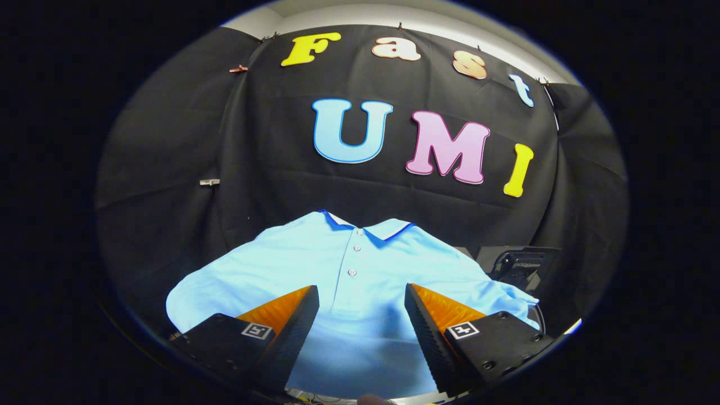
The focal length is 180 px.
Let me know the depth of the spot at (x=451, y=185). I need it in centimeters. Reply in plain English. -> About 82.1 cm from the camera.
Need to know if the spot at (x=309, y=134) is further from the camera than the spot at (x=366, y=225). Reply YES or NO. -> NO
I'd like the distance from the camera to the spot at (x=220, y=185). I need it in centimeters. Reply in plain English. -> Depth: 86.7 cm.
